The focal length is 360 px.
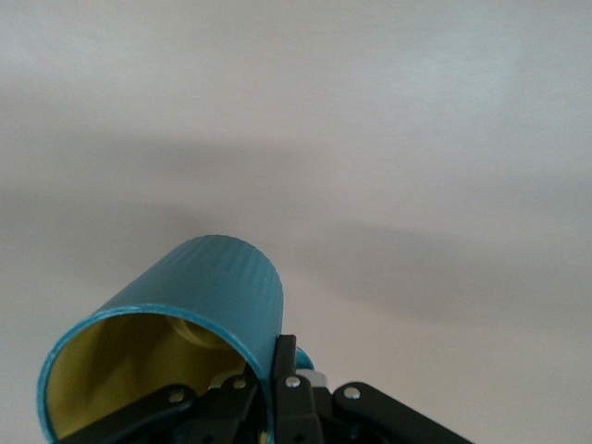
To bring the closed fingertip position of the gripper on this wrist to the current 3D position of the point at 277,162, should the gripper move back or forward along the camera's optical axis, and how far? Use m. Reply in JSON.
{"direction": "forward", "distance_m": 0.165}

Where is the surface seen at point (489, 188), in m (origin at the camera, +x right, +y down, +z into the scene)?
(0.173, -0.032, 0.321)

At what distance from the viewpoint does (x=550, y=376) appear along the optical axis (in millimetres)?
369

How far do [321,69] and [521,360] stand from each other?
350 millimetres

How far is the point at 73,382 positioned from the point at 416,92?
30.5 centimetres

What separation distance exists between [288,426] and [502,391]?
0.386 metres

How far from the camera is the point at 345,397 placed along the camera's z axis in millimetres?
107

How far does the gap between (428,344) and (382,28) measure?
0.996 feet

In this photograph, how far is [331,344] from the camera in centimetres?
37.7

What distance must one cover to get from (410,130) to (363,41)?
0.084 metres

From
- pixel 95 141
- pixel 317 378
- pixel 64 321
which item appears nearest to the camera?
pixel 317 378

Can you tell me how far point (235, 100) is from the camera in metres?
0.316

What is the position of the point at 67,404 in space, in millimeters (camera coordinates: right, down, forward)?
(-89, 70, 138)

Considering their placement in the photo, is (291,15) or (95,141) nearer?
(291,15)

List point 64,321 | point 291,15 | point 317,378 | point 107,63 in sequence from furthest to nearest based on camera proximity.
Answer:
1. point 64,321
2. point 107,63
3. point 291,15
4. point 317,378

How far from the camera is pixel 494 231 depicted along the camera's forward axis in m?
0.331

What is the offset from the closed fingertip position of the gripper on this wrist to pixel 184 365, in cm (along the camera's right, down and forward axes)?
(-5.2, 1.9, 3.3)

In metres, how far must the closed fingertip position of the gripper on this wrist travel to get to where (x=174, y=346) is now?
0.071

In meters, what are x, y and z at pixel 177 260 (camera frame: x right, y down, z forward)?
(-0.053, 0.016, 0.155)

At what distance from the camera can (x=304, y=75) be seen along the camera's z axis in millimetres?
306

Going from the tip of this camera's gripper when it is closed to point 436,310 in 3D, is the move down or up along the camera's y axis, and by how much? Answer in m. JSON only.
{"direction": "down", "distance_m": 0.028}

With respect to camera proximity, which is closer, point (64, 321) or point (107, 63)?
point (107, 63)

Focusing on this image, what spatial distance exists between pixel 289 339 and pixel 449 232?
236mm

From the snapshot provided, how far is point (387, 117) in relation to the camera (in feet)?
1.020

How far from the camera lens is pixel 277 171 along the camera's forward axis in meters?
0.331

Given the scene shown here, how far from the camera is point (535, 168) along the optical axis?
0.313 metres
